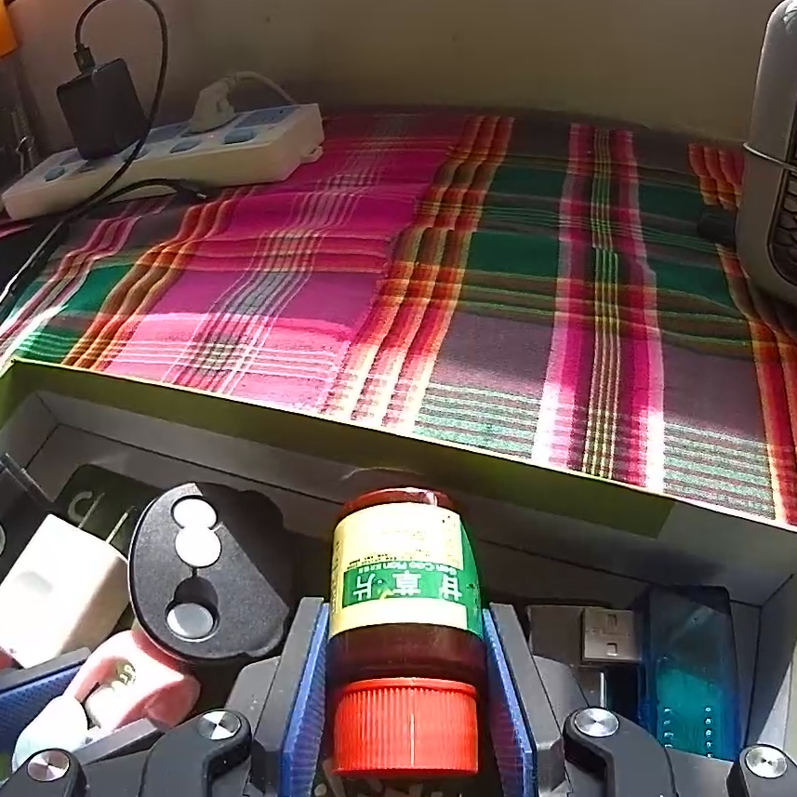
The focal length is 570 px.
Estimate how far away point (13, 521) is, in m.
0.141
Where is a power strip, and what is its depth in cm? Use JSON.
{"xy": [266, 143], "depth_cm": 27.6}
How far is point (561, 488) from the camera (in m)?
0.115
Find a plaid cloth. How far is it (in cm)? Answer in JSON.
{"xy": [484, 282], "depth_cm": 21.1}
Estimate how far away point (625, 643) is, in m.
0.109
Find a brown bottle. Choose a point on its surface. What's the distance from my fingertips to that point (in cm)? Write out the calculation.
Where the fingertips would meet: pixel (404, 629), depth ≈ 12.9 cm
Brown bottle: pixel (405, 651), depth ≈ 9.6 cm
Ahead = object depth − fingertip depth = 9.6 − 12.9 = -3.3 cm
Right of the fingertips ≈ 0.0 cm
Down from the fingertips ≈ -0.5 cm
Distance = √(ahead² + right² + down²) = √((-3.3)² + 0.0² + (-0.5)²) = 3.3 cm
